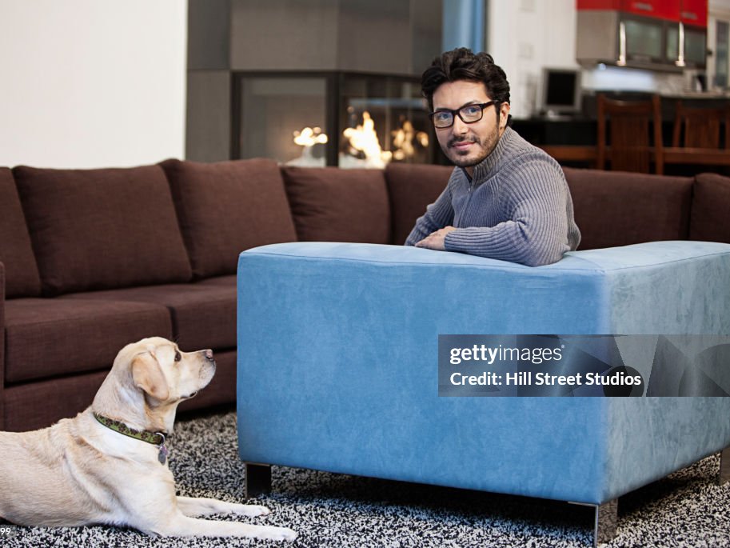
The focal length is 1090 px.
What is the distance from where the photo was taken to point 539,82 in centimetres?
961

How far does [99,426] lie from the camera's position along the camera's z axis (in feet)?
7.90

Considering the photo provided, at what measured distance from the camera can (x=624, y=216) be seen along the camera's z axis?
173 inches

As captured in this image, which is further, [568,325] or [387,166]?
[387,166]

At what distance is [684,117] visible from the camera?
29.4 feet

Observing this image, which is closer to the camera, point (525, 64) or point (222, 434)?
point (222, 434)

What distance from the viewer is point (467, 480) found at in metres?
2.37

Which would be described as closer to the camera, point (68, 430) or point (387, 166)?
point (68, 430)

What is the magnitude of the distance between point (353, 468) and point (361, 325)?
0.33 meters

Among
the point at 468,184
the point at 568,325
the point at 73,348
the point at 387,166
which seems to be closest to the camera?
the point at 568,325

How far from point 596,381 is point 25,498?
1.25m

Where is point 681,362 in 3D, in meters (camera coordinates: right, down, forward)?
(0.72, 0.20, 2.48)

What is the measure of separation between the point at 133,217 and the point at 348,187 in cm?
110

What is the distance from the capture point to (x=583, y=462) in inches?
89.1

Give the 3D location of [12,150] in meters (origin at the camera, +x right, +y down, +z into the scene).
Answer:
(-1.51, -0.53, 4.68)

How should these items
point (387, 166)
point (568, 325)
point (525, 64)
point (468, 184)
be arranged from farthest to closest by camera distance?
1. point (525, 64)
2. point (387, 166)
3. point (468, 184)
4. point (568, 325)

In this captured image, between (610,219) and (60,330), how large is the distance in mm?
2262

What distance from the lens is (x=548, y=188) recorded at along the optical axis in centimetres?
248

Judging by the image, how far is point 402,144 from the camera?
7.92m

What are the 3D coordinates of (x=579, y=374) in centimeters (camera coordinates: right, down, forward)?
(44, 21, 226)

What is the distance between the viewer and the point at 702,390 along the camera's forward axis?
260 centimetres

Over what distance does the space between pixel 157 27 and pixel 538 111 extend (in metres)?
4.91

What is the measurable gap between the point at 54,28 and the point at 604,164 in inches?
173
